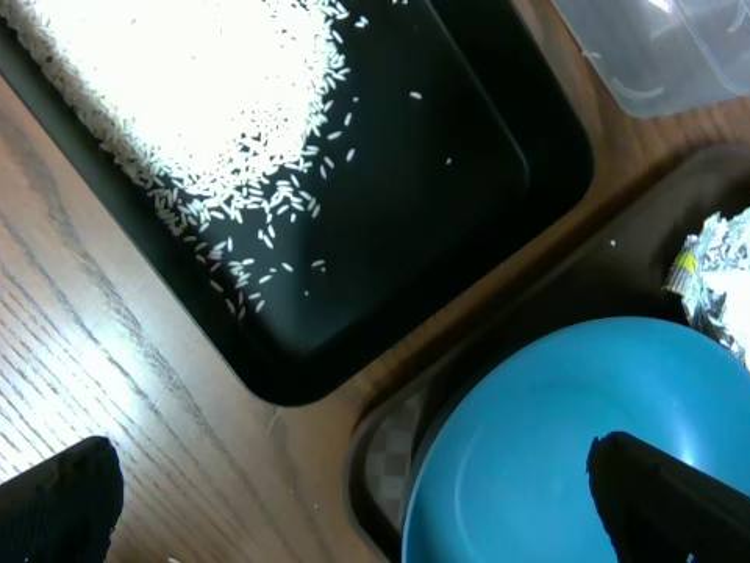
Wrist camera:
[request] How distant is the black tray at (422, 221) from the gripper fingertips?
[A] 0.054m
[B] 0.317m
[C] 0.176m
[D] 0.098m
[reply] C
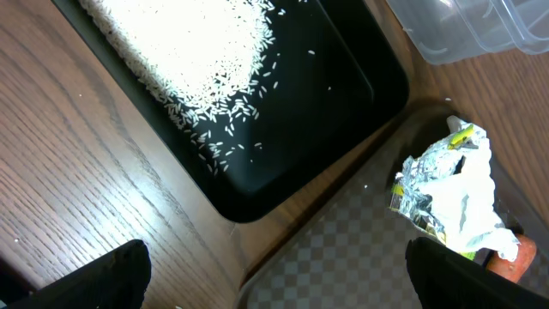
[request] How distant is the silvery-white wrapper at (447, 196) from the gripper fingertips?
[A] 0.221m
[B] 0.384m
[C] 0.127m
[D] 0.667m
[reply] A
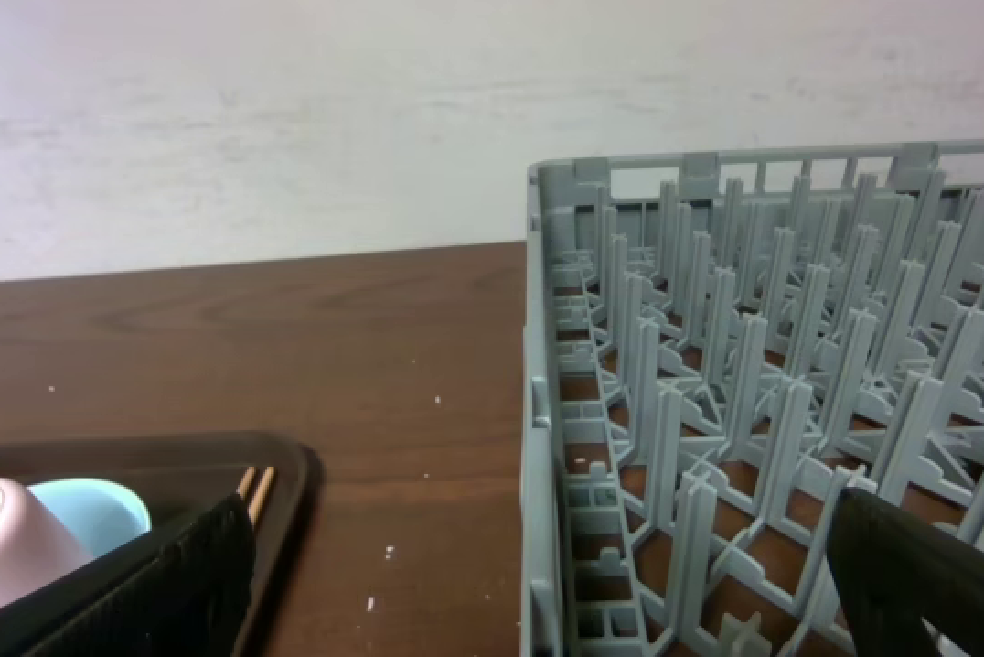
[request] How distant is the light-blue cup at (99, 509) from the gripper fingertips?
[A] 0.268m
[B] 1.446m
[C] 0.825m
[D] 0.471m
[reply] A
